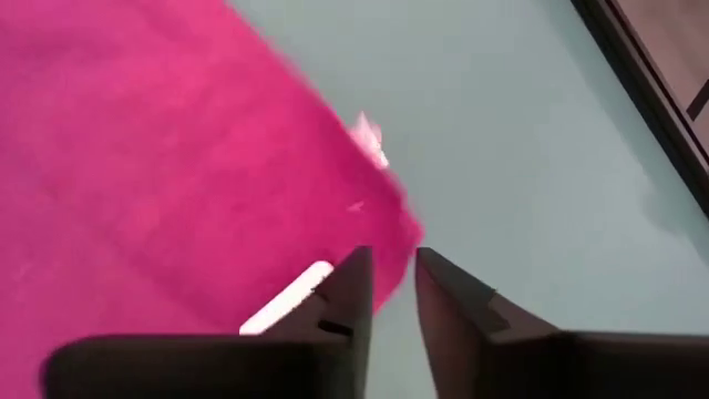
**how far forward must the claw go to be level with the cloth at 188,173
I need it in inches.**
2.5 inches in the pointing direction.

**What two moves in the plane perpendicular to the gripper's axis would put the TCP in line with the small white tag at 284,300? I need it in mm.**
Go 46 millimeters left and 48 millimeters down.

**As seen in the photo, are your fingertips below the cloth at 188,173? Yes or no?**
Yes.

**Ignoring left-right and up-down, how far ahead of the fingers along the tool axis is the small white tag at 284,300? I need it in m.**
0.047 meters.

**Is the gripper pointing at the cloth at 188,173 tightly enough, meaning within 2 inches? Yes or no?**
no

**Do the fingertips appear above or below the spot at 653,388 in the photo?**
In the photo, the fingertips are above the spot at 653,388.

